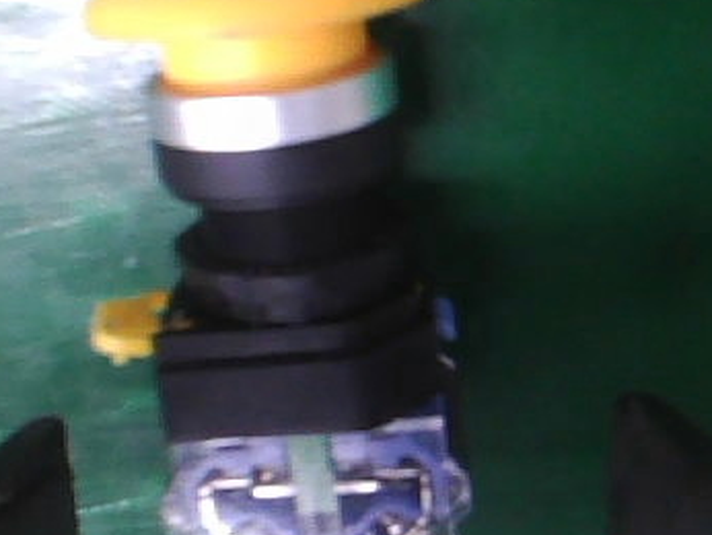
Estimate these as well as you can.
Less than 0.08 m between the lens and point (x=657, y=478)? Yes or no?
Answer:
no
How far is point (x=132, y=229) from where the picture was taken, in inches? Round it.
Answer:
About 5 in from the camera.
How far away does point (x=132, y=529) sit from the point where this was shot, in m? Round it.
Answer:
About 0.11 m from the camera.
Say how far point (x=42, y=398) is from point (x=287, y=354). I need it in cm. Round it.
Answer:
It comes to 5 cm.
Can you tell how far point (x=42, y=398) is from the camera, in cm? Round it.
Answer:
Roughly 15 cm from the viewpoint.
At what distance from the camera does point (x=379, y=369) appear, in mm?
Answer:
It's 115 mm away.
